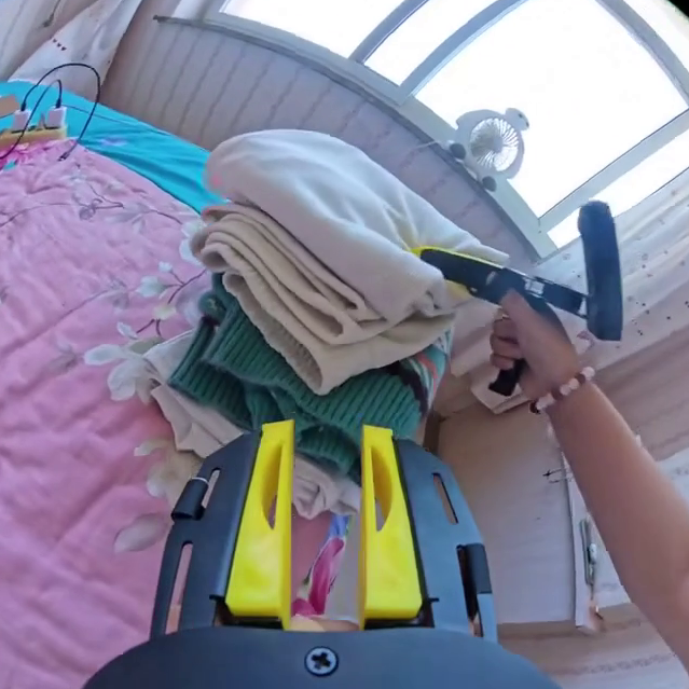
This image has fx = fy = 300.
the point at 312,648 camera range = 3.5cm.
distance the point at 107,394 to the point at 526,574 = 109.9cm.
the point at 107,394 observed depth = 25.2cm.
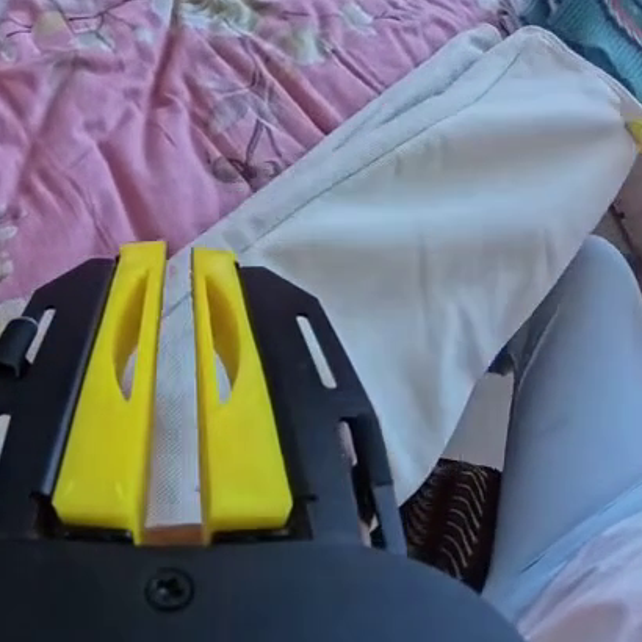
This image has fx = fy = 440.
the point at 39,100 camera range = 28.7cm.
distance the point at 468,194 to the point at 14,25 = 47.8cm.
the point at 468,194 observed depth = 42.0cm.
